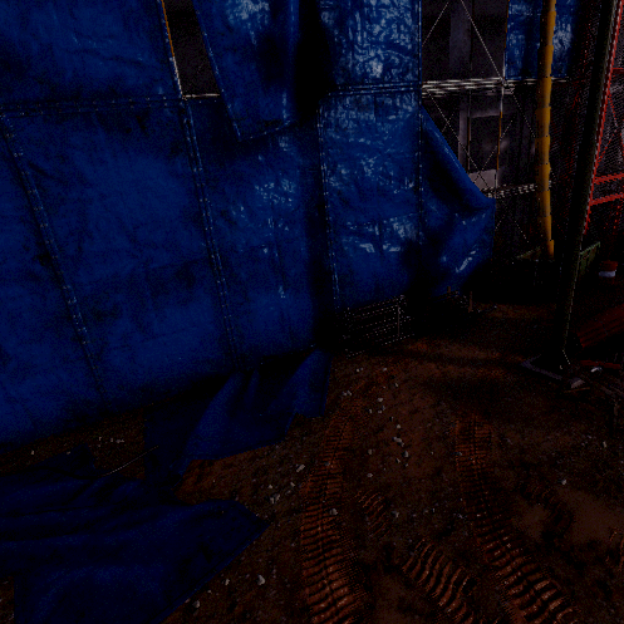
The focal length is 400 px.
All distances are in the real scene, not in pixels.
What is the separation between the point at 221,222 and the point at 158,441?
6351 mm

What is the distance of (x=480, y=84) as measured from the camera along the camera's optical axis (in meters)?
16.2

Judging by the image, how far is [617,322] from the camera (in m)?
12.7

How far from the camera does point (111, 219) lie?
34.3 feet

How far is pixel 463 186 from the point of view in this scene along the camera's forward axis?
1536cm

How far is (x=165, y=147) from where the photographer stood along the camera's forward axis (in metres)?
10.7

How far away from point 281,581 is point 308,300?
29.8ft

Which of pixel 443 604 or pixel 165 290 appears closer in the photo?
pixel 443 604

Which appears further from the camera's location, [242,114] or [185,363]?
[185,363]

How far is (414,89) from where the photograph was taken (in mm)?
14029

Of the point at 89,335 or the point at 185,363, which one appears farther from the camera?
the point at 185,363

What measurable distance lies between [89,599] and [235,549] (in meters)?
2.46

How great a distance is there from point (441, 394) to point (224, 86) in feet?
32.4

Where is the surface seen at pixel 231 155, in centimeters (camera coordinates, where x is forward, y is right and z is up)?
(1159, -227, 433)

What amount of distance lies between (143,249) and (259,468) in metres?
6.63

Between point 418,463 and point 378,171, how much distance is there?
32.0 feet

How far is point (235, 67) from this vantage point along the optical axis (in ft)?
35.3

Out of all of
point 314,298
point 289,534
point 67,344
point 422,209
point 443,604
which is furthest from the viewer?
point 422,209

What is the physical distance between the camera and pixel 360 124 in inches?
526

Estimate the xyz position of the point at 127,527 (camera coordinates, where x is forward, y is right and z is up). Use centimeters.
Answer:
(745, -363, -426)

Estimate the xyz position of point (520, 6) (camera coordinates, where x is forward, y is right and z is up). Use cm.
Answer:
(1534, 730, 1063)

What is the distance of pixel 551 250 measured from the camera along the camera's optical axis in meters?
17.2

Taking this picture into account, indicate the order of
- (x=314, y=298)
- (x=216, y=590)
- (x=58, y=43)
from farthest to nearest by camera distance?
1. (x=314, y=298)
2. (x=58, y=43)
3. (x=216, y=590)
